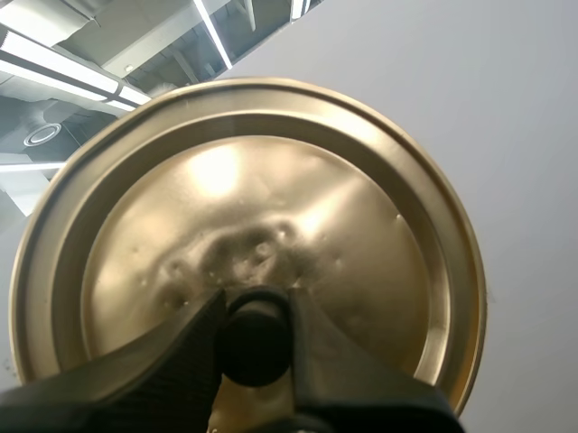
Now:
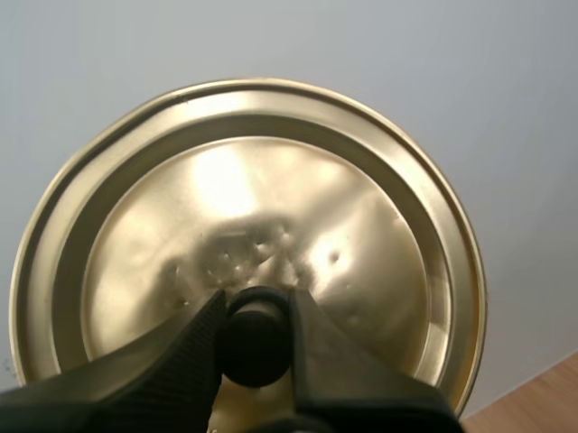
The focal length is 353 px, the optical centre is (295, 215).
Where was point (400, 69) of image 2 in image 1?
[465, 201]
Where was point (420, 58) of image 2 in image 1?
[482, 191]
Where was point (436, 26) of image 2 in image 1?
[494, 167]
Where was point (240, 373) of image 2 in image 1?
on the gripper
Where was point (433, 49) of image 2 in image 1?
[493, 184]
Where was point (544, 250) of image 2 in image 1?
out of view
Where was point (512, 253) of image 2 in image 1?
out of view
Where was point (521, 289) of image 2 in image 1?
out of view
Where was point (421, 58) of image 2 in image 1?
[483, 191]
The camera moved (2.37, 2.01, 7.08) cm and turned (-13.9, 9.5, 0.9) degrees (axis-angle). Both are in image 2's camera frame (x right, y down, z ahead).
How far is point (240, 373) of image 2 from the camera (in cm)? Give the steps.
Match in image 1: it moves with the camera, so can't triangulate
Depth ≈ 11.1 cm
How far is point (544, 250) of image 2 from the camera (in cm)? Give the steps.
Match in image 1: out of view, so can't triangulate
Depth ≈ 43.9 cm
